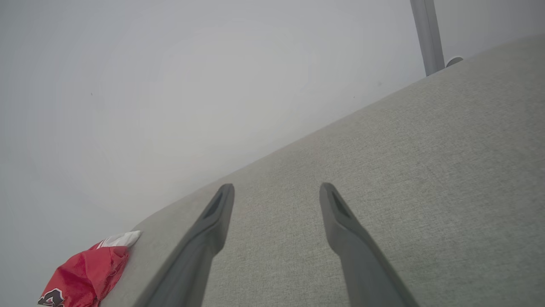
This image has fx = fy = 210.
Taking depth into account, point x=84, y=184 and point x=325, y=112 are 90.7 cm apart.
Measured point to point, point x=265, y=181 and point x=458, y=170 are 26.3 cm apart.
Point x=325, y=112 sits 57.4 cm from the camera.
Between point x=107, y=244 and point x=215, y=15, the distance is 58.6 cm.
